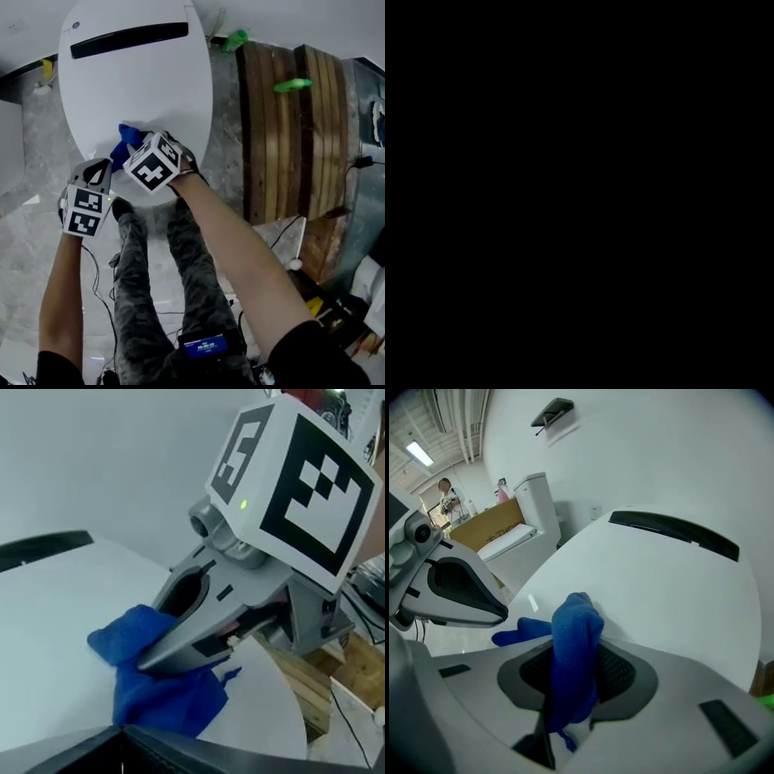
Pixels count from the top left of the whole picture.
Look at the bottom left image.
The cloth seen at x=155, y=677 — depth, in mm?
135 mm.

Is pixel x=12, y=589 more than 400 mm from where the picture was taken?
No.

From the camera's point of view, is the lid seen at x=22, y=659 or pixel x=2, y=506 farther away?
Pixel x=2, y=506.

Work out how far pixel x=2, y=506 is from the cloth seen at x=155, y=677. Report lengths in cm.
53.5 cm.

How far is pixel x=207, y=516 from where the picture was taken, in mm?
133 mm.

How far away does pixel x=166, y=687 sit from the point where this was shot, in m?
0.129 m.

